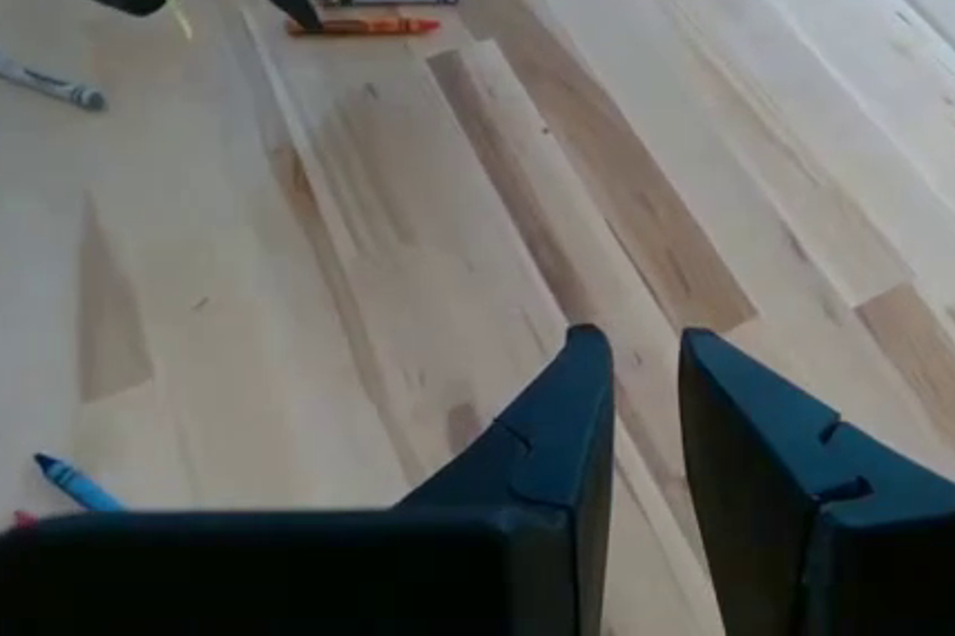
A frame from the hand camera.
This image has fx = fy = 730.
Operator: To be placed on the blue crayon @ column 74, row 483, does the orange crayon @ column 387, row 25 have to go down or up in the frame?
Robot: down
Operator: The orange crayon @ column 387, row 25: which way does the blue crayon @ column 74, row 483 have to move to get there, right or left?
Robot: right
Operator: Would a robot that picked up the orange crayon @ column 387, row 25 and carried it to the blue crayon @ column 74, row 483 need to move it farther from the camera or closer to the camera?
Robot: closer
